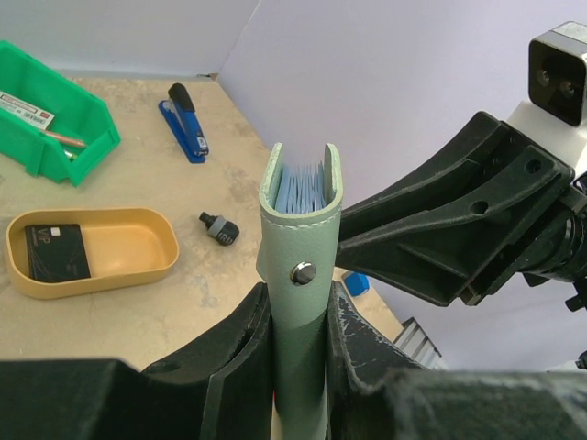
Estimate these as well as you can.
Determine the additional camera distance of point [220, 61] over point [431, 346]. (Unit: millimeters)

144 millimeters.

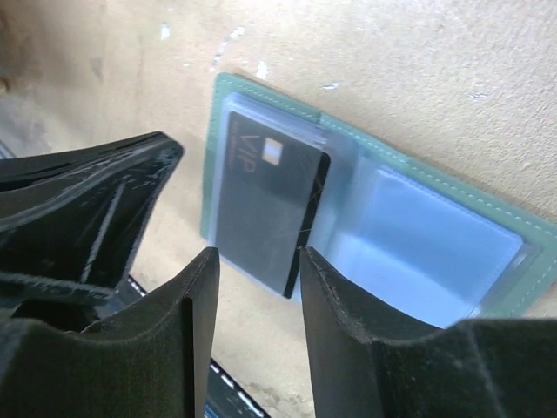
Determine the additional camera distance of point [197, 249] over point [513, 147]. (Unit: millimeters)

138 millimeters.

